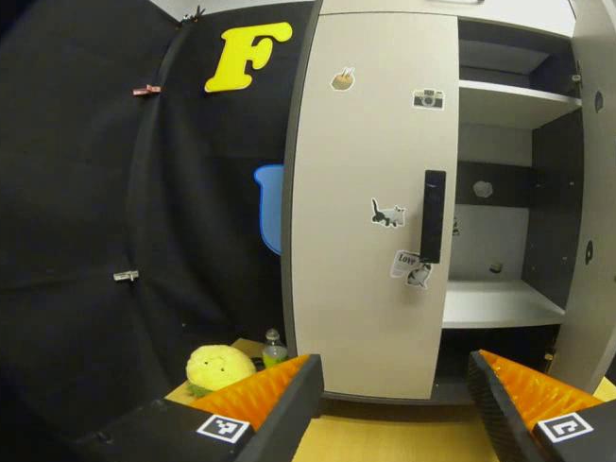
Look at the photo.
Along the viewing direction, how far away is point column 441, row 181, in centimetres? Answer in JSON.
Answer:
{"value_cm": 37.3}
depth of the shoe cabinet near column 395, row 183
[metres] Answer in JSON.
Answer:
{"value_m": 0.428}
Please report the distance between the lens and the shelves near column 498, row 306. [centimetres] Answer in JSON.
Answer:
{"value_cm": 49.2}
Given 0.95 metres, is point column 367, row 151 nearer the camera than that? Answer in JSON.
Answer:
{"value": true}
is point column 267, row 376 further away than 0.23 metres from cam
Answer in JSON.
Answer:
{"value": false}
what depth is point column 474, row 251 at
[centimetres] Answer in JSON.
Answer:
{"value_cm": 67.6}
